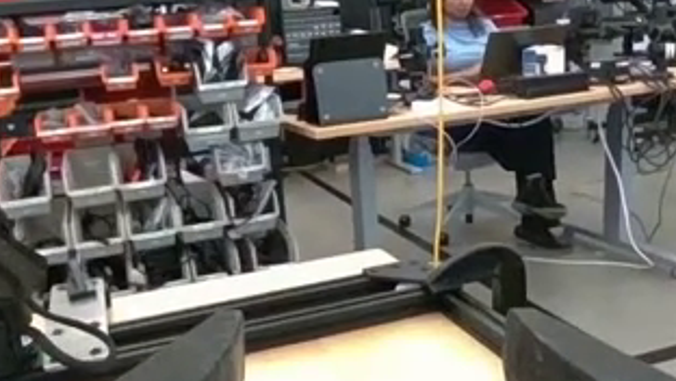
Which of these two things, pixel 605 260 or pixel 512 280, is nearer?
pixel 512 280

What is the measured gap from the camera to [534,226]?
3.160 metres

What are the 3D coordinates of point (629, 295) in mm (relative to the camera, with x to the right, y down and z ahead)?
(1077, 392, 2625)

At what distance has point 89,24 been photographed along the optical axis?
1.989 metres

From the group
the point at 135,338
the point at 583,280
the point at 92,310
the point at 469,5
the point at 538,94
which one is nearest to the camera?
the point at 135,338

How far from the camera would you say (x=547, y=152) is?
3056mm

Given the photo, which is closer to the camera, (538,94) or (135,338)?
(135,338)

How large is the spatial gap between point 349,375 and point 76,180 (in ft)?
5.677

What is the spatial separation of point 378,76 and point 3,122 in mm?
1151

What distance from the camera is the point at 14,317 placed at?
1.675ft

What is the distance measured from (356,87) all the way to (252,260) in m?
0.642

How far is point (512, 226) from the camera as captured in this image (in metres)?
3.396

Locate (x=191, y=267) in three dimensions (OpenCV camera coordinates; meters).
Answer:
(-0.465, 0.244, 2.178)

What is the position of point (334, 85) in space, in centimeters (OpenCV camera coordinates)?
(-1.4, -32.0, 216.2)

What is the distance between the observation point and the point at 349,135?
2144 mm

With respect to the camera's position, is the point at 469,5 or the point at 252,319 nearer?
the point at 252,319

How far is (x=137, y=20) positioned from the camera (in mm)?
2035

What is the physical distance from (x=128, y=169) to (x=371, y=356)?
1.705m

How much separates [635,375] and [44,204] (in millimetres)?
2108

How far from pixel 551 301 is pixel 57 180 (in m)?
1.776

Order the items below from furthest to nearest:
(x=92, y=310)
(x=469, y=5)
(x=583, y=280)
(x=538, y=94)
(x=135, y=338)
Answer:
1. (x=469, y=5)
2. (x=583, y=280)
3. (x=538, y=94)
4. (x=92, y=310)
5. (x=135, y=338)

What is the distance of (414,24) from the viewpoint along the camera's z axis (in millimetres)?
3193

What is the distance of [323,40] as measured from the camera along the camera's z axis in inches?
84.28
